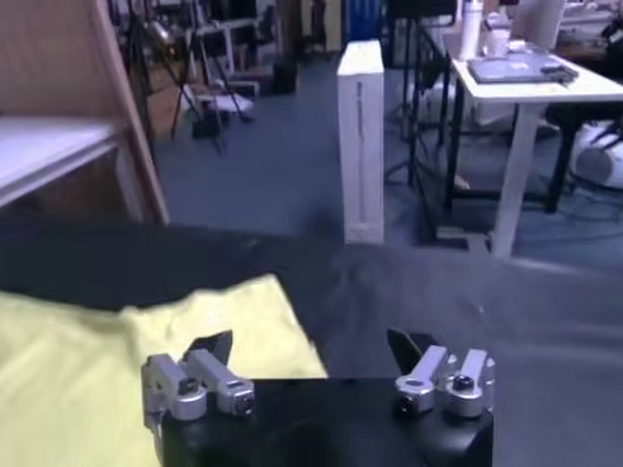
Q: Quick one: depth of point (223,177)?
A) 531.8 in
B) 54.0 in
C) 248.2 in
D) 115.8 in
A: D) 115.8 in
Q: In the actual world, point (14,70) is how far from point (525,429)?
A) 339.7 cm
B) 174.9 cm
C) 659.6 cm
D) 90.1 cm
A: B) 174.9 cm
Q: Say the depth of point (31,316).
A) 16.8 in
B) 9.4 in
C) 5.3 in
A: A) 16.8 in
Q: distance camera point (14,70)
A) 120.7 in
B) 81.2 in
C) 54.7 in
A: C) 54.7 in
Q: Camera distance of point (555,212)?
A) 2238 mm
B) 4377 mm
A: A) 2238 mm
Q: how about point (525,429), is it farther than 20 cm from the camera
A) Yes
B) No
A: A) Yes
